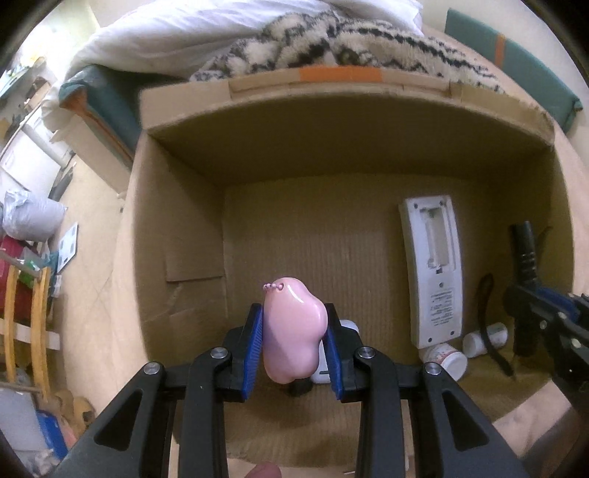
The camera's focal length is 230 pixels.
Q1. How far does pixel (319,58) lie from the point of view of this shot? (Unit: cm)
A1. 21.0

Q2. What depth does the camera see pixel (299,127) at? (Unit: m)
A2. 0.109

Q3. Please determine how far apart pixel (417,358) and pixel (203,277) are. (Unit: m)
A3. 0.190

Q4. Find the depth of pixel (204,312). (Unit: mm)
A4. 149

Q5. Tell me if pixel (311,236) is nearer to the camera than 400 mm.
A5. Yes.

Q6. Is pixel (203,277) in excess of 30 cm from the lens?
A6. No.

